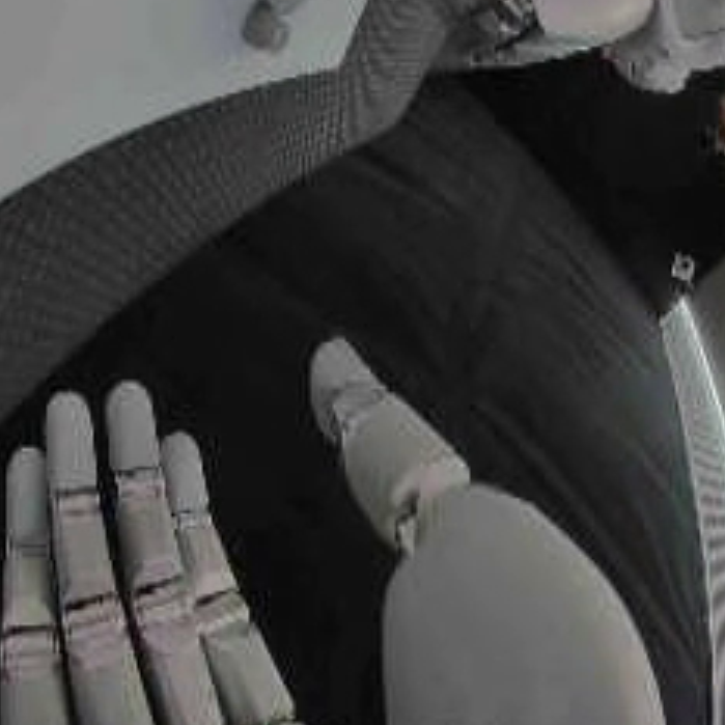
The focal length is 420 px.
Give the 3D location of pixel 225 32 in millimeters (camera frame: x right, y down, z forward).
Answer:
(-67, -146, 200)

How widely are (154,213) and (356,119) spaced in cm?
33.2

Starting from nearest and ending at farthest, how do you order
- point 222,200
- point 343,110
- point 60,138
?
point 60,138
point 222,200
point 343,110

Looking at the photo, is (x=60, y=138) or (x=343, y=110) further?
(x=343, y=110)

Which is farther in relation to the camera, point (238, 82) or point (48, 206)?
point (238, 82)

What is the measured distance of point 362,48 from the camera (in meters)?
0.384

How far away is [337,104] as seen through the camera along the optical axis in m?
0.419

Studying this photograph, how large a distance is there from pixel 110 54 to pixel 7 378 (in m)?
0.141

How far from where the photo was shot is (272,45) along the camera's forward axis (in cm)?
21.9

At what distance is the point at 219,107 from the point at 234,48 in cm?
3.3

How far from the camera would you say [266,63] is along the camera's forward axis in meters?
0.256

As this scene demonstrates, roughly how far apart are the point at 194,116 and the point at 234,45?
0.132ft

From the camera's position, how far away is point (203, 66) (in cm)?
20.3

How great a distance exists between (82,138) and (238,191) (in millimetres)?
187

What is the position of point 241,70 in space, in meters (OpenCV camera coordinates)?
(-0.068, -0.148, 0.236)

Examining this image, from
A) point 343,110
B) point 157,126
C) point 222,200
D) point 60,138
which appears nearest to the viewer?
point 60,138

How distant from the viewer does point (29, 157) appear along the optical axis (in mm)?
128

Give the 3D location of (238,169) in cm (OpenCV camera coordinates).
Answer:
(-9.2, -12.4, 31.2)

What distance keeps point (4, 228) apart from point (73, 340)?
3.92 inches

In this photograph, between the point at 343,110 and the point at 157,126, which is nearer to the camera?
the point at 157,126

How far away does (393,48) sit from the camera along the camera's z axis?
1.491 feet

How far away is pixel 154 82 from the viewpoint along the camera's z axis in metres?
0.175

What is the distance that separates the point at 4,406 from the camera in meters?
0.178
